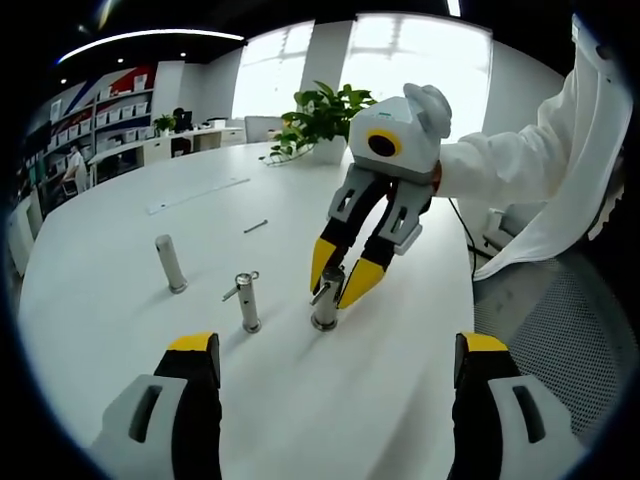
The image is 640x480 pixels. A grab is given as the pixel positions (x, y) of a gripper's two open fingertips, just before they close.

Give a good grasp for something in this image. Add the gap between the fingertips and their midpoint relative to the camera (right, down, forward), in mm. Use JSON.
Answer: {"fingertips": [[153, 264], [187, 260]], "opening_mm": 45, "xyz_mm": [-175, 20, 177]}

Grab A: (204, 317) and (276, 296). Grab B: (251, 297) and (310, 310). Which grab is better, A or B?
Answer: A

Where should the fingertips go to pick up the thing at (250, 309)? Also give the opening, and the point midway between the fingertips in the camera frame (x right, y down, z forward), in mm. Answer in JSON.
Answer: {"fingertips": [[219, 297], [272, 318]], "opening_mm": 53, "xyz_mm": [-74, 54, 161]}

